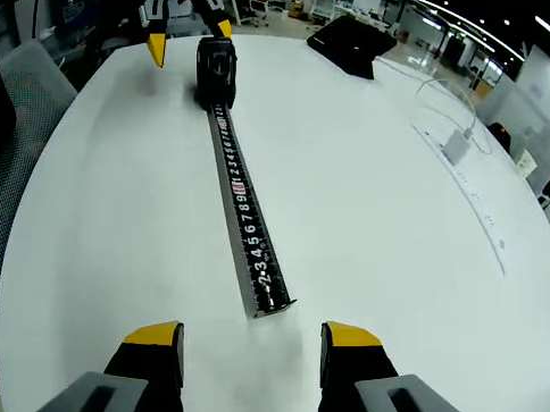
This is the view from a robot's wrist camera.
Query: Tell me the distance from the camera to the spot at pixel (132, 242).
Result: About 0.160 m
Query: Tell me the distance from the camera to the spot at pixel (383, 76).
Result: About 0.520 m
Query: Tell me the distance from the camera to the spot at pixel (319, 44).
Result: About 0.530 m
Query: Tell me the distance from the camera to the spot at pixel (403, 27).
Result: About 3.617 m
